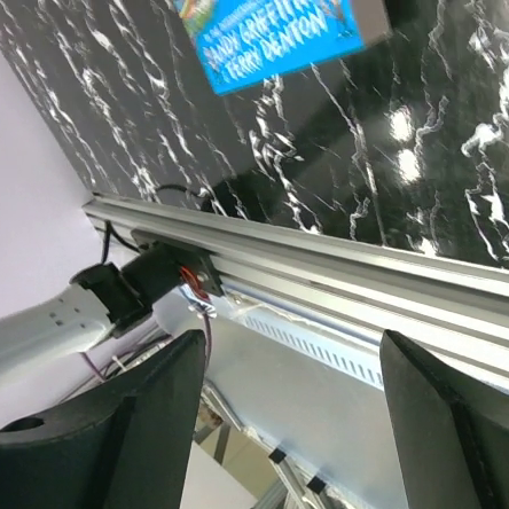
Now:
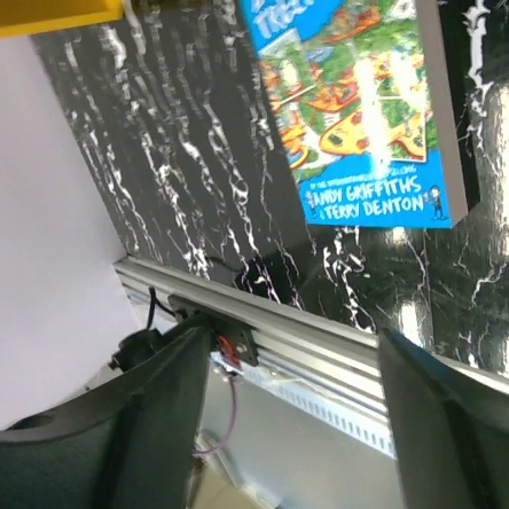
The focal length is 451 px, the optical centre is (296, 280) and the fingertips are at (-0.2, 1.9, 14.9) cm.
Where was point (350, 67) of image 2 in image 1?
out of view
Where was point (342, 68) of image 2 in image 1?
out of view
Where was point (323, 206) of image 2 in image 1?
[224, 63]
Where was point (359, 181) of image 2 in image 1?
[249, 10]
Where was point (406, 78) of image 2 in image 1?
out of view
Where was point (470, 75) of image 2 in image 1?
out of view
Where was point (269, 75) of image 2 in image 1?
out of view
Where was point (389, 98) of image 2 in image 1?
out of view
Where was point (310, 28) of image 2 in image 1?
out of view
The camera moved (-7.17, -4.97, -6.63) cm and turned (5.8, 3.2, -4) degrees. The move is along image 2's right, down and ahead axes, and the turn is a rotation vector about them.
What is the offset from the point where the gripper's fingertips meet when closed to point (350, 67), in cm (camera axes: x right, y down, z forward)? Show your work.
Same point in image 1: out of view, so can't triangulate
Estimated depth ≈ 27.0 cm
Right of the camera ≈ 3.2 cm
Down from the camera ≈ -12.9 cm
Offset = (right, down, depth) - fingertips = (3.2, -12.9, 27.0) - (-0.2, 1.9, 14.9) = (3.4, -14.8, 12.1) cm
Is that point where the fingertips would close? no
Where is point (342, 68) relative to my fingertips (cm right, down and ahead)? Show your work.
Same point in image 1: out of view, so can't triangulate
Estimated depth ≈ 27.4 cm
Right of the camera = (x - centre x) * depth / focal length = (342 - 296) * 27.4 / 451 = 2.8 cm
Down from the camera = (y - centre y) * depth / focal length = (68 - 280) * 27.4 / 451 = -12.9 cm
Offset = (right, down, depth) - fingertips = (2.8, -12.9, 27.4) - (-0.2, 1.9, 14.9) = (3.0, -14.8, 12.5) cm
Is that point where the fingertips would close? no
